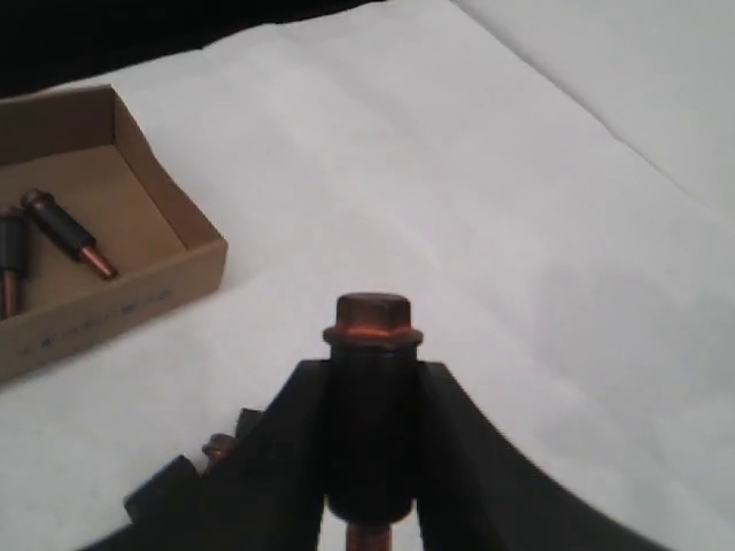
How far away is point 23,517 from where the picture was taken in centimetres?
26.2

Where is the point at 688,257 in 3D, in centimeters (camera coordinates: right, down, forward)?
(30.8, 0.6, 55.1)

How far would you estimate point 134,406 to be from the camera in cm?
30.6

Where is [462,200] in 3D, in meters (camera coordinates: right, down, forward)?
(0.082, -0.044, 0.494)

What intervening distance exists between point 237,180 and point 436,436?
0.361 meters

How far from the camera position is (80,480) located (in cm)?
27.8

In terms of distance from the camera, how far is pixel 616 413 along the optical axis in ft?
1.339

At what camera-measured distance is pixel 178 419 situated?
310 millimetres

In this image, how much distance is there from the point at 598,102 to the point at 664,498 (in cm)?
43.4

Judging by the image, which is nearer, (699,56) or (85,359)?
(85,359)

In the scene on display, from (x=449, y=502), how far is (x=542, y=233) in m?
0.448

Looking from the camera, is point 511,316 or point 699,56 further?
point 699,56

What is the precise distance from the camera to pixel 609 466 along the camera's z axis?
380 mm

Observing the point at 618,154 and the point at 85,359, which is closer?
the point at 85,359

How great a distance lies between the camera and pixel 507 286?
44.9 centimetres

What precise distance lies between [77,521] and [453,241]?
31.1 centimetres

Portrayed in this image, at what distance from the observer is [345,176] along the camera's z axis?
18.25 inches
